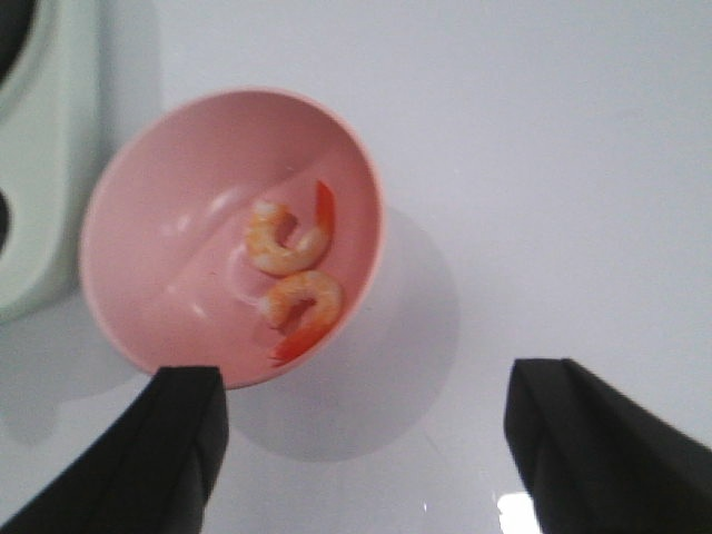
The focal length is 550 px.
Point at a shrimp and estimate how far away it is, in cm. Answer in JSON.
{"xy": [278, 260], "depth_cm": 27.4}
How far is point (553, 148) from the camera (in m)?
0.279
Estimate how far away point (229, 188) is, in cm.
28.1
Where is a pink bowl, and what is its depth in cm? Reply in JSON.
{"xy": [171, 286], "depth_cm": 27.0}
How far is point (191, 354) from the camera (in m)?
0.249
